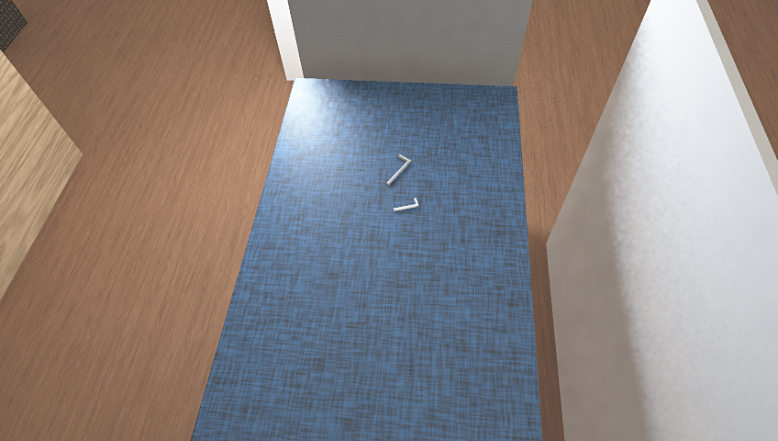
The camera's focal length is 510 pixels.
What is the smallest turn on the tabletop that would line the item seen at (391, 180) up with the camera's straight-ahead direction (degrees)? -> 40
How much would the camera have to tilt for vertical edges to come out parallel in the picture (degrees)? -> 56
